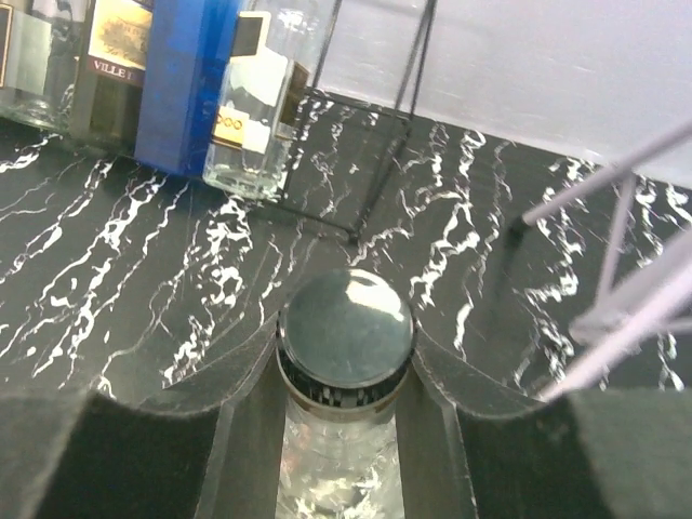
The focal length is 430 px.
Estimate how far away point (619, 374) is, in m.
0.380
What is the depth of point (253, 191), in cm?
42.5
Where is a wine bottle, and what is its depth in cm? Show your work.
Pixel: (106, 102)
Opposite edges: (78, 69), (142, 78)
Size in the image = √((142 − 78)² + (78 − 69)²) = 65 px
Actual size ≈ 6.1 cm
Distance from the camera = focal length × actual size / size in the image = 430 × 6.1 / 65 = 40.4 cm
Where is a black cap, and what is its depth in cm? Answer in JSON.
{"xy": [347, 330], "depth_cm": 11.2}
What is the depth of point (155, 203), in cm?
45.0
